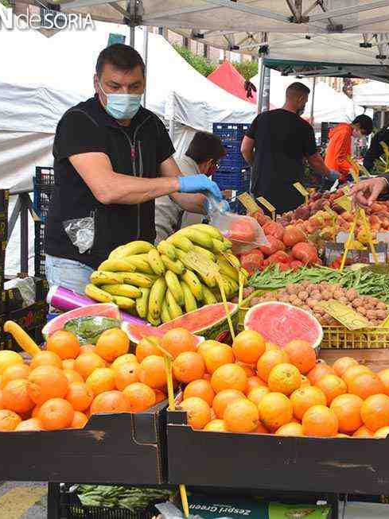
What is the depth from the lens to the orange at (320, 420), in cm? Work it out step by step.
Opposite edges: (301, 421), (338, 421)
Real size parallel to the image plane ~ 11.0 cm
Apparent size = 338 - 301 = 37 px
Focal length ~ 740 px
Depth = focal length * real size / apparent size = 740 * 11.0 / 37 = 220.0 cm
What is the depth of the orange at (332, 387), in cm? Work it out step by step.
Opposite edges: (324, 375), (338, 396)
Real size parallel to the image plane ~ 8.4 cm
Apparent size = sqrt((338 - 324)**2 + (396 - 375)**2) = 25 px
Depth = focal length * real size / apparent size = 740 * 8.4 / 25 = 248.6 cm
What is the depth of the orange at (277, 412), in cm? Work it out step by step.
Opposite edges: (265, 394), (284, 425)
Real size parallel to the image plane ~ 11.1 cm
Apparent size = sqrt((284 - 265)**2 + (425 - 394)**2) = 36 px
Depth = focal length * real size / apparent size = 740 * 11.1 / 36 = 228.2 cm
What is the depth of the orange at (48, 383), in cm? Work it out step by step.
Opposite edges: (27, 386), (69, 385)
Real size parallel to the image plane ~ 13.1 cm
Apparent size = sqrt((69 - 27)**2 + (386 - 385)**2) = 42 px
Depth = focal length * real size / apparent size = 740 * 13.1 / 42 = 230.8 cm
